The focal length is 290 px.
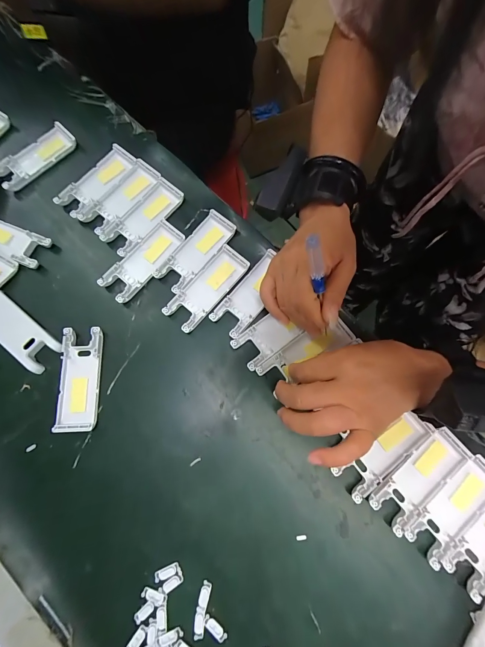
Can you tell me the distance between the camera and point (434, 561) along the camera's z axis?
0.260 meters

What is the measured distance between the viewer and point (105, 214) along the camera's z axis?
0.349 metres

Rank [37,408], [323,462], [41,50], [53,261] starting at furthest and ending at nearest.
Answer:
[41,50]
[53,261]
[37,408]
[323,462]

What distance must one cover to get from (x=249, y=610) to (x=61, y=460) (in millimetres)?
226

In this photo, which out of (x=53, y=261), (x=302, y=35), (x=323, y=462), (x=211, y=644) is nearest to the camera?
(x=323, y=462)

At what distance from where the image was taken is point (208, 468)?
0.289 meters

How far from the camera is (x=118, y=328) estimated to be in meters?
0.321

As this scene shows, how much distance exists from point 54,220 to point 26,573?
36.4 centimetres

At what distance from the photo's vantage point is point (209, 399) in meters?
0.306

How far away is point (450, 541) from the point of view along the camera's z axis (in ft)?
0.877

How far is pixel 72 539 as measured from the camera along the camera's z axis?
0.881 feet

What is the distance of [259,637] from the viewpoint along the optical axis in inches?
10.01

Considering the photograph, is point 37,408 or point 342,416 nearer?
point 342,416

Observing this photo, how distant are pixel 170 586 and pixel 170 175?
0.428 metres

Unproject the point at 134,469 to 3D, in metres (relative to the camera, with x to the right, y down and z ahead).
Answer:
(-0.109, 0.147, 0.290)

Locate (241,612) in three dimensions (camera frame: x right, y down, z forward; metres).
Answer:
(-0.001, 0.259, 0.258)

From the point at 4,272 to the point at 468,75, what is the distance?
0.465 metres

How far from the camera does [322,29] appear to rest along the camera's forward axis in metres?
1.090

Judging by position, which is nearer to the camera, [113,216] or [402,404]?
[402,404]

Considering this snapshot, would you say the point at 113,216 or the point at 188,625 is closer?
the point at 188,625

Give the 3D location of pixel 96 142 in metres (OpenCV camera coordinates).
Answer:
(-0.193, -0.239, 0.379)

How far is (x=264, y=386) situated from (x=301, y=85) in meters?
1.482

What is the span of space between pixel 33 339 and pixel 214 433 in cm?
21.7
